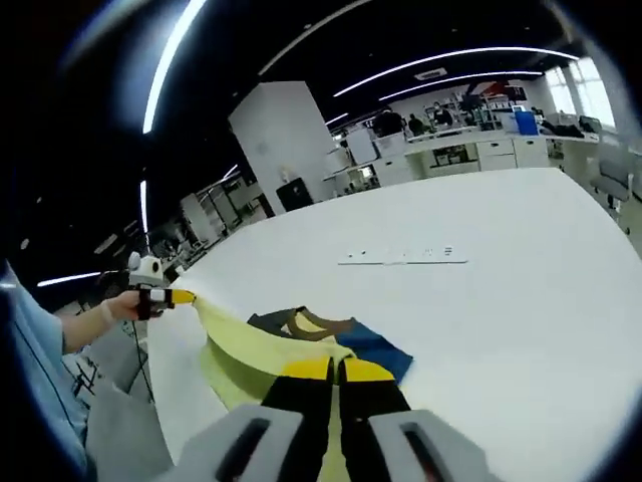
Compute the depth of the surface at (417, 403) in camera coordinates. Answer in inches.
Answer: About 6.8 in.
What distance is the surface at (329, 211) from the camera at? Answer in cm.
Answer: About 97.7 cm.
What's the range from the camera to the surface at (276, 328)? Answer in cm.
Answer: About 37.5 cm.
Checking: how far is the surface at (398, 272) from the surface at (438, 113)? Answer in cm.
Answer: About 532.8 cm.
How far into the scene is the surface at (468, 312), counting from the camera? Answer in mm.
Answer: About 237 mm.
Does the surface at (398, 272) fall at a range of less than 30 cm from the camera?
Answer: No.
